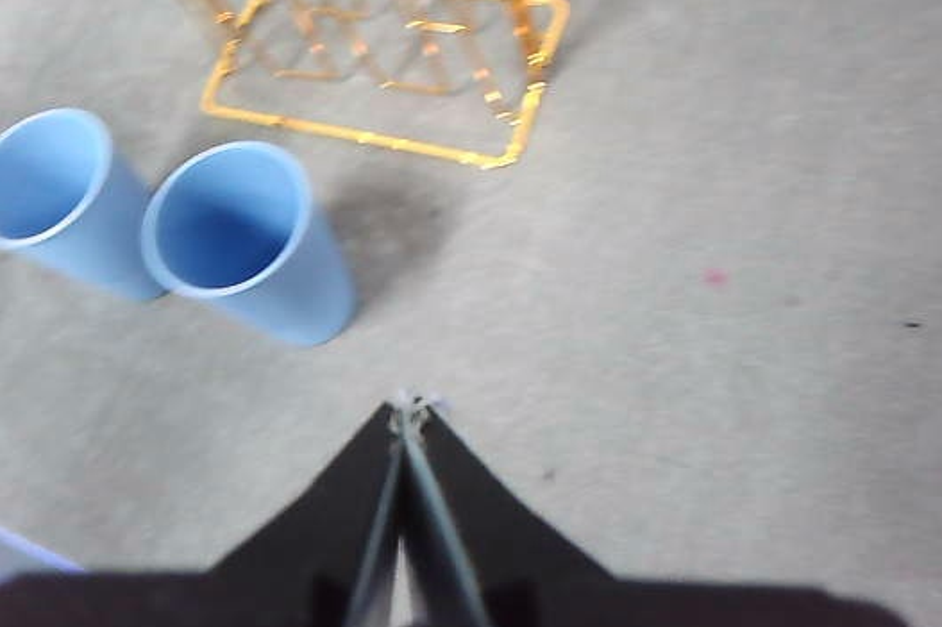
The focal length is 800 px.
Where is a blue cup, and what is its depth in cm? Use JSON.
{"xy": [238, 236], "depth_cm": 44.6}
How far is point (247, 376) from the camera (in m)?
0.461
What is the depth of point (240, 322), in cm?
47.8
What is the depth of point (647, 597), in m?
0.058
